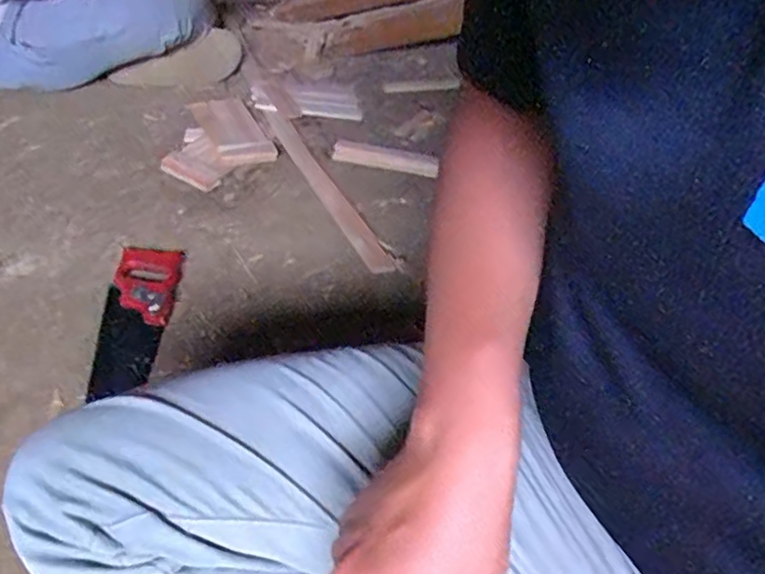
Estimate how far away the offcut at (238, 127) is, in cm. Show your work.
Opposite edges: (188, 106), (276, 159)
Real size ~ 19.1 cm
Size in pixels = sqrt((276 - 188)**2 + (159 - 106)**2) = 103 px
Focal length ~ 620 px
Distance from the camera = focal length * real size / size in pixels = 620 * 19.1 / 103 = 115.0 cm
